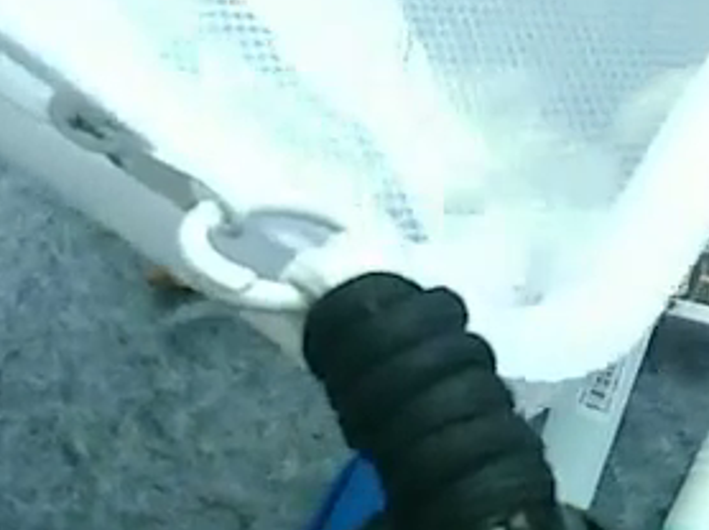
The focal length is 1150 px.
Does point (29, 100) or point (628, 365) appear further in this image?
point (628, 365)

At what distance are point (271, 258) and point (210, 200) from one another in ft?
0.03

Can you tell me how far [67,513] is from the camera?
0.23 m

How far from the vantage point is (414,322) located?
4.61 inches

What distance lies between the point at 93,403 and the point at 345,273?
0.401ft

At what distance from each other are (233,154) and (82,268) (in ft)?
0.37

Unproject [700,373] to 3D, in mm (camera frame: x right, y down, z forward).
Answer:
(65, 20, 210)

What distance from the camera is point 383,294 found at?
120 millimetres

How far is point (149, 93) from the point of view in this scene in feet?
0.48

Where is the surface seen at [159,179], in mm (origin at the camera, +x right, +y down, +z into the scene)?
(-22, -10, 139)

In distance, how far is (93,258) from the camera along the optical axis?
0.24m

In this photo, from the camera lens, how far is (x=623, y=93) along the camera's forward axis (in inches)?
8.96

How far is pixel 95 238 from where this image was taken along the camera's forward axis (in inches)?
9.71

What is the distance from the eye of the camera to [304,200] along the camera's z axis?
0.452 feet

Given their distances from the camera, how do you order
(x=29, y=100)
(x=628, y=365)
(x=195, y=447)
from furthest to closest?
1. (x=195, y=447)
2. (x=628, y=365)
3. (x=29, y=100)

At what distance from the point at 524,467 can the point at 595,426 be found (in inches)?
3.16

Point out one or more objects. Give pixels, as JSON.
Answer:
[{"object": "zip ring", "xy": [246, 250]}, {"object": "pull cord", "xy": [437, 406]}]
